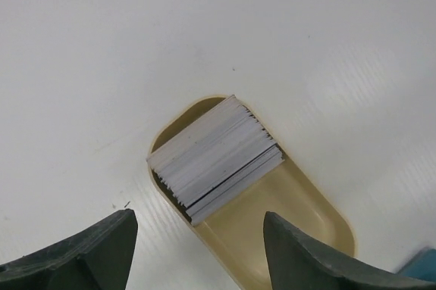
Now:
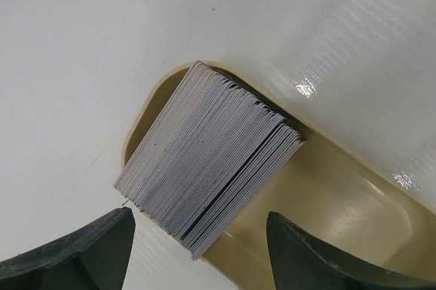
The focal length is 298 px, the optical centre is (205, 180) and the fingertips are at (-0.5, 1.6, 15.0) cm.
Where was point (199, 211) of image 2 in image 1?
[207, 189]
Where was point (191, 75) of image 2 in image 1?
[226, 102]
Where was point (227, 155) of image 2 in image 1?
[237, 156]
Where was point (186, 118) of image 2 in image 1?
[216, 126]
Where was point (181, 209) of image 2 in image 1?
[194, 186]
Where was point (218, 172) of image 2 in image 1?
[228, 165]
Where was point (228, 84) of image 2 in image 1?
[248, 113]
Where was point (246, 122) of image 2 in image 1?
[254, 138]
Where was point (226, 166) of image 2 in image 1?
[235, 162]
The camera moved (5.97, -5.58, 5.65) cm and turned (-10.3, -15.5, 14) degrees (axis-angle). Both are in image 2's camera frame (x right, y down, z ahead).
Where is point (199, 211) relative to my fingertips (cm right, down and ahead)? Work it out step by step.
In image 1: (207, 189)
Lens distortion: small
Corrected for the turn = (207, 189) rotated by (10.3, 15.5, -14) degrees = (285, 124)
Disparity in y = 124 − 211 = -87 px
Pixels from centre = 124 − 180 = -56 px
Depth = (focal length × move down − pixels from centre × move ahead) / disparity = (298 × (-5.58) − (-56) × 5.65) / (-87) = (-1662.84 − (-316.4)) / (-87) = -1346.44 / (-87) = 15.5 cm
Right of the camera = (x − centre x) × depth / focal length = (199 − 205) × 15.5 / 298 = -0.3 cm
Down from the camera = (y − centre y) × depth / focal length = (211 − 180) × 15.5 / 298 = 1.6 cm
From the fingertips = (right, down, depth) − fingertips = (-0.3, 1.6, 15.5) − (-0.5, 1.6, 15.0) = (0.2, 0.0, 0.5) cm
Between the fingers? yes
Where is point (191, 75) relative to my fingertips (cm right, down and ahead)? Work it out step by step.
In image 1: (226, 102)
Lens distortion: small
Corrected for the turn = (226, 102) rotated by (10.3, 15.5, -14) degrees = (285, 22)
Disparity in x = 285 − 191 = 94 px
Pixels from centre = 285 − 205 = 80 px
Depth = (focal length × move right − pixels from centre × move ahead) / disparity = (298 × 5.97 − 80 × 5.65) / 94 = (1779.06 − 452) / 94 = 1327.06 / 94 = 14.1 cm
Right of the camera = (x − centre x) × depth / focal length = (191 − 205) × 14.1 / 298 = -0.7 cm
Down from the camera = (y − centre y) × depth / focal length = (75 − 180) × 14.1 / 298 = -5.0 cm
From the fingertips = (right, down, depth) − fingertips = (-0.7, -5.0, 14.1) − (-0.5, 1.6, 15.0) = (-0.2, -6.6, -0.9) cm
Between the fingers? no
